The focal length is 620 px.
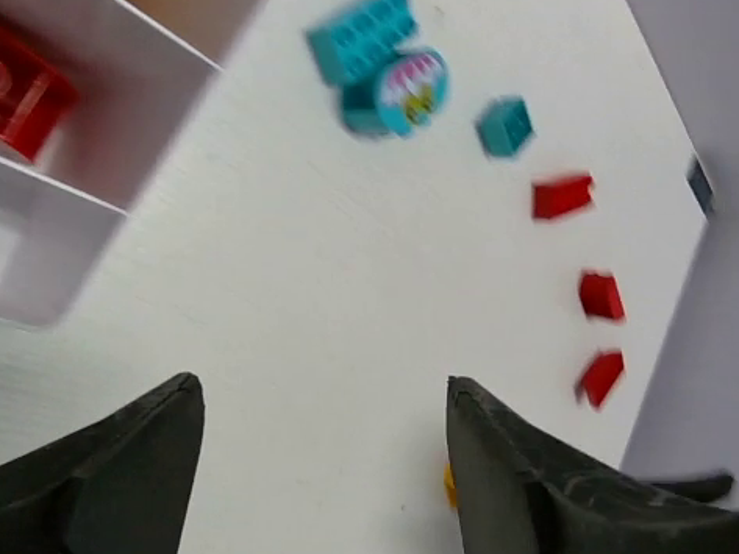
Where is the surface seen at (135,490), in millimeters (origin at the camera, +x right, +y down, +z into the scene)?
(-40, 36, 100)

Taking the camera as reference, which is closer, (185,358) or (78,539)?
(78,539)

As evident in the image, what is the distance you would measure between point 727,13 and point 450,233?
1.088 ft

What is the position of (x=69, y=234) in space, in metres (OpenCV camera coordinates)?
(-0.107, -0.015, 0.215)

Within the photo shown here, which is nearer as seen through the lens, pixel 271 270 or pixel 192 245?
pixel 192 245

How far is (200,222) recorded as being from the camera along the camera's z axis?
1.043 ft

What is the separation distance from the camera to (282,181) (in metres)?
0.350

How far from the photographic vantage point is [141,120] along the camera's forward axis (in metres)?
0.209

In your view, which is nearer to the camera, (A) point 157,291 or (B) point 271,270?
(A) point 157,291

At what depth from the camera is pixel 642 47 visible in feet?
2.045

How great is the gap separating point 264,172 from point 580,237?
0.373m

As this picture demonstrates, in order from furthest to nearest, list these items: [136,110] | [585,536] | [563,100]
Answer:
1. [563,100]
2. [136,110]
3. [585,536]

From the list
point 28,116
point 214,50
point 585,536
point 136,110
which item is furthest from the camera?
point 28,116

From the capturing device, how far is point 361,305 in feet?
1.347

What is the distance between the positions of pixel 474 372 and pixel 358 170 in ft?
0.714

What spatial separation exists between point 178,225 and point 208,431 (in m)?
0.118

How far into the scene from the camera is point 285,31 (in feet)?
1.098

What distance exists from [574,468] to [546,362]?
1.764ft

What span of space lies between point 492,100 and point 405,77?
0.435 ft

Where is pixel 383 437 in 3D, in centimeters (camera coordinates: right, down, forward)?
(1.0, 12.0, 45.0)

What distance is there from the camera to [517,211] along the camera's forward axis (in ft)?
1.704

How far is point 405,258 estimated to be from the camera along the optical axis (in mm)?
432

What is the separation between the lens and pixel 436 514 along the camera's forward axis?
51.5 cm
